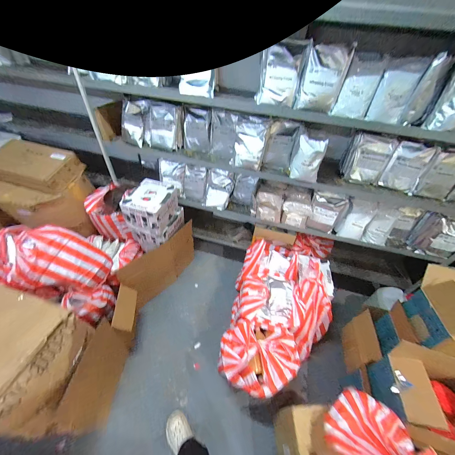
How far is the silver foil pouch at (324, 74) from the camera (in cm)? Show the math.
Edge pixels: (333, 44), (315, 111)
Real size ~ 33.6 cm
Size in pixels = sqrt((333 - 315)**2 + (111 - 44)**2) = 69 px
Focal length ~ 200 px
Distance from the camera = focal length * real size / size in pixels = 200 * 33.6 / 69 = 97.4 cm
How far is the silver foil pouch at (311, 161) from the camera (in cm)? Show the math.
Edge pixels: (313, 137), (301, 181)
Real size ~ 25.3 cm
Size in pixels = sqrt((313 - 301)**2 + (181 - 137)**2) = 46 px
Distance from the camera = focal length * real size / size in pixels = 200 * 25.3 / 46 = 110.0 cm
